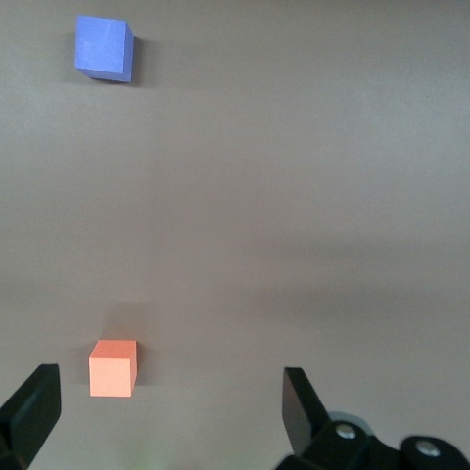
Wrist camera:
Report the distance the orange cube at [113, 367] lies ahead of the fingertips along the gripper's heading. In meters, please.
Looks like 0.373 m.
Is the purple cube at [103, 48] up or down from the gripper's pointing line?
You'd move up.
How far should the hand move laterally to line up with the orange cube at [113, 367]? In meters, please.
That's 0.113 m left.
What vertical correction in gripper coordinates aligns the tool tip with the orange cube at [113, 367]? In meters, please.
Move 0.177 m down.
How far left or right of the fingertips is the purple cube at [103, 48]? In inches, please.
About 4.1 in left, I think.
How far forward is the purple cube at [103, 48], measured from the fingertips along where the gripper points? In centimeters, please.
Approximately 33.0 cm.
